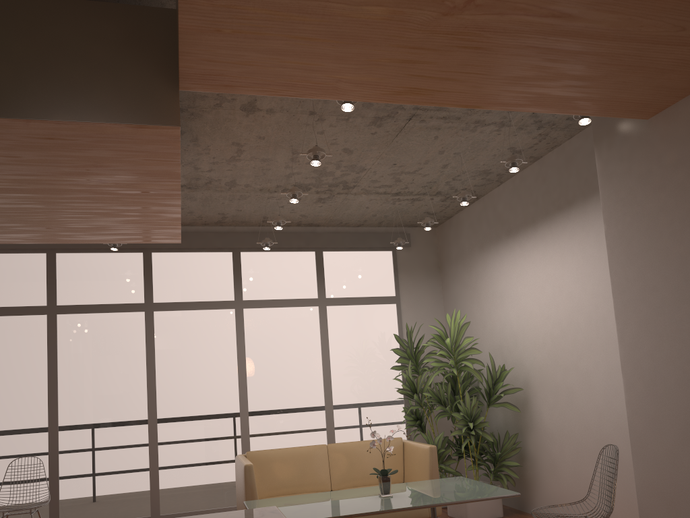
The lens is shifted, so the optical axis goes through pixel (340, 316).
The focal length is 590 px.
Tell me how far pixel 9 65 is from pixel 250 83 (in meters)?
1.02

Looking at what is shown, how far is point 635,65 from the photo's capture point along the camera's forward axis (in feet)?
9.11

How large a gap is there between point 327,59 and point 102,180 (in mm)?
1505

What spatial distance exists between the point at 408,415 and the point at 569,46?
4849 millimetres

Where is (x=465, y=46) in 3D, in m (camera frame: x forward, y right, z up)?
(2.52, 0.53, 1.14)

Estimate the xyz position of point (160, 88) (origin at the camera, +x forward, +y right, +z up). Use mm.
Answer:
(2699, -819, 1034)

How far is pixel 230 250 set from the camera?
7.13 meters

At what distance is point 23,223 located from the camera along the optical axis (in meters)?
3.97

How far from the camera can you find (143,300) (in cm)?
681

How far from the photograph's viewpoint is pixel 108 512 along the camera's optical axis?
21.1ft

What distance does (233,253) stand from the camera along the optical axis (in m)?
7.13

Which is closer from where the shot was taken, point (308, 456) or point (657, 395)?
point (657, 395)

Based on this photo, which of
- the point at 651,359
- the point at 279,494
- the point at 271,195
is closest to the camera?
the point at 651,359

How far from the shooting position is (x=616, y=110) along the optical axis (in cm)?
325

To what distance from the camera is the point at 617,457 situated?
3.79 m

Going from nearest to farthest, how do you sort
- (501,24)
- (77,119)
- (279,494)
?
(501,24)
(77,119)
(279,494)

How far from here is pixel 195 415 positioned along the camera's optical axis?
6.79 metres

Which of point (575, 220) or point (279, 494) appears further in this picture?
point (279, 494)

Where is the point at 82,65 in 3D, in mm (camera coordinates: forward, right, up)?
(2623, -1138, 1106)

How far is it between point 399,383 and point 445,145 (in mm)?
3293

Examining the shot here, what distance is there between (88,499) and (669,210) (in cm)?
606

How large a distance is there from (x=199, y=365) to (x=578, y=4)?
5.54 metres

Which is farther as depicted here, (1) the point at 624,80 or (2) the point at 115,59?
(1) the point at 624,80
